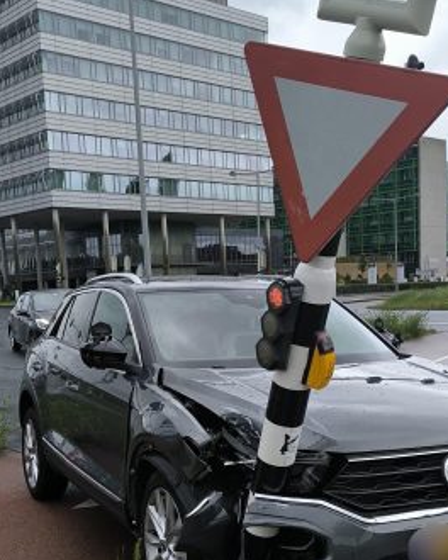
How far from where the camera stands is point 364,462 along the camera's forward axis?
127 inches

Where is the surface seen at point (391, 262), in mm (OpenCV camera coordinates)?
(16451, -1688, 80180)

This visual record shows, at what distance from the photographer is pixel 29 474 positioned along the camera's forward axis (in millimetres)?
6377

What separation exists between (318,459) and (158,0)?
69.9 m

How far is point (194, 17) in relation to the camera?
7173 centimetres

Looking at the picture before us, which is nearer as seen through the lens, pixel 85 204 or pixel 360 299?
pixel 360 299

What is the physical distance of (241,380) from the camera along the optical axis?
4081 mm

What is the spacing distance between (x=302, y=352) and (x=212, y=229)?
77.0m

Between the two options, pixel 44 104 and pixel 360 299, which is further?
pixel 44 104

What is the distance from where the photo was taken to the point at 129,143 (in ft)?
221

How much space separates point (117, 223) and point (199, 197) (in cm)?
898

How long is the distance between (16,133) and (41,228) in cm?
1357

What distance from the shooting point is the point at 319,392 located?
377 cm

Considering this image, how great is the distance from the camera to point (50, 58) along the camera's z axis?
61540 millimetres

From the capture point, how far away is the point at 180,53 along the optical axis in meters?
70.6

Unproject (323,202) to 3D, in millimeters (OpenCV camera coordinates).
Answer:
(336, -258, 2779)

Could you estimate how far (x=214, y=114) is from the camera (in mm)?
73380

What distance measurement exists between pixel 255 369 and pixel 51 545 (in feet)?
6.40

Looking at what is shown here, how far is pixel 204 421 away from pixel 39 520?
261cm

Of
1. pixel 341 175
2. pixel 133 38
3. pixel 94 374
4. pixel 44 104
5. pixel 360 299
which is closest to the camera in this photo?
pixel 341 175

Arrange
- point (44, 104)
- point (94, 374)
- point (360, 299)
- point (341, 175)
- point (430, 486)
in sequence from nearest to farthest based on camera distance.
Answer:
1. point (341, 175)
2. point (430, 486)
3. point (94, 374)
4. point (360, 299)
5. point (44, 104)

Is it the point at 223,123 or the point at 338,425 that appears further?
the point at 223,123

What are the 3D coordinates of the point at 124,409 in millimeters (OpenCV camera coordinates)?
(-549, 717, 4423)
